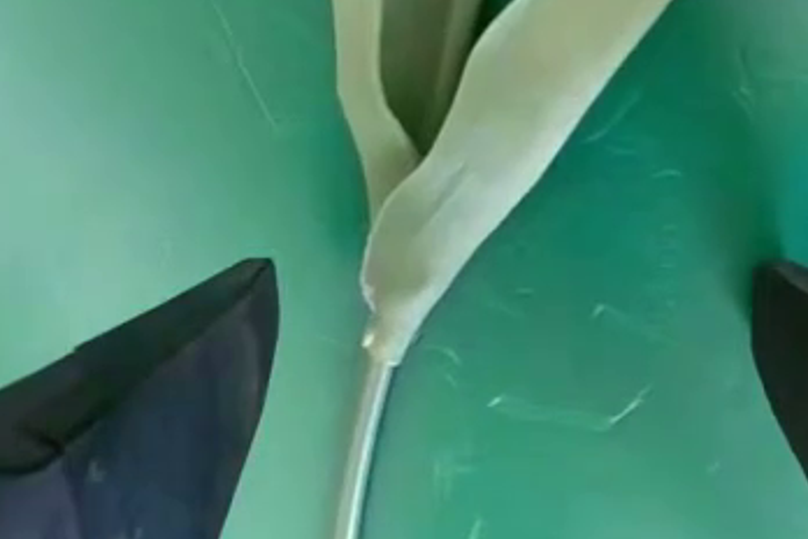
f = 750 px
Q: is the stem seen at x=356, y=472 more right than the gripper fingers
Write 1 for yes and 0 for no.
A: 0
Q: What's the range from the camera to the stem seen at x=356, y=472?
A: 12.5cm
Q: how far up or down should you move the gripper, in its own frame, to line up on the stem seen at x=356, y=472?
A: Down by 3.7cm
